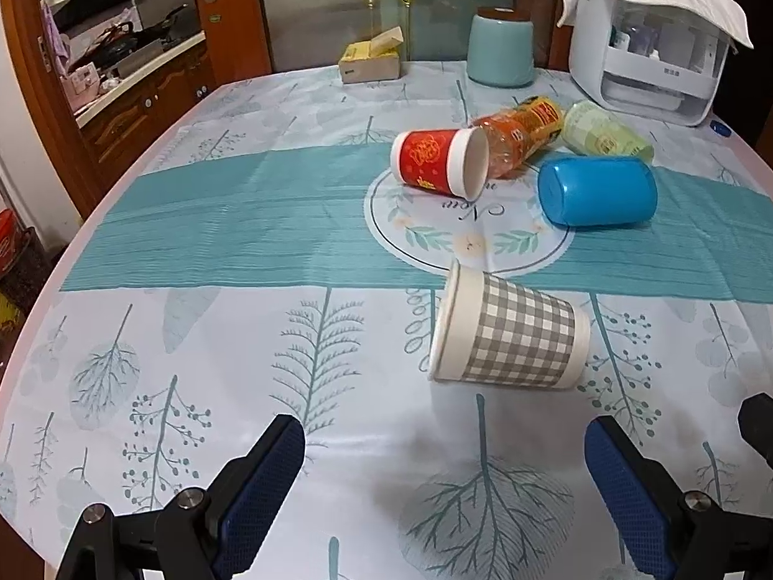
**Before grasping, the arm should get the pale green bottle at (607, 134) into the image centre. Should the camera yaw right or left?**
Right

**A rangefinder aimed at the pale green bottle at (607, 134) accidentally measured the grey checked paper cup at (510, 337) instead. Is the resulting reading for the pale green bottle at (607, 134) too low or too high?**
Too low

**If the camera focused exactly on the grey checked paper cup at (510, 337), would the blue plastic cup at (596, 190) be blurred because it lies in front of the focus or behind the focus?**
Behind the focus

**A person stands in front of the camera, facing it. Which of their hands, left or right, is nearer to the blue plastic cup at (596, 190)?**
Left

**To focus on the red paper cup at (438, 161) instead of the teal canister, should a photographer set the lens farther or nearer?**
Nearer

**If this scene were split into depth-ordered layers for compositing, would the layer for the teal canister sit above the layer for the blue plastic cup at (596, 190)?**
No

